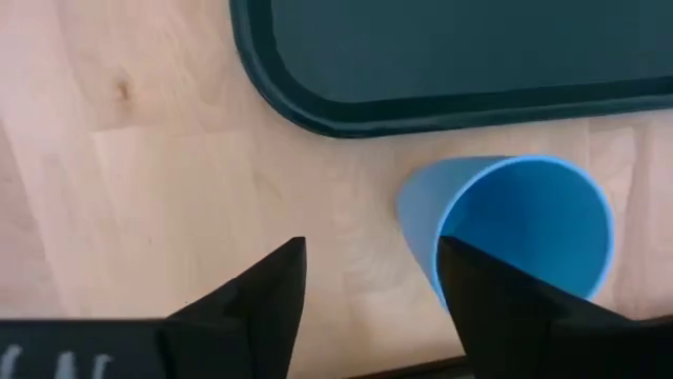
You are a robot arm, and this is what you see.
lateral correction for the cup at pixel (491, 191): right
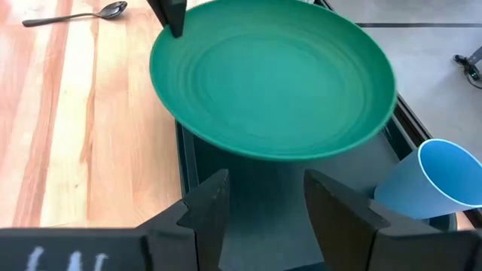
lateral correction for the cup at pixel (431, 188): right
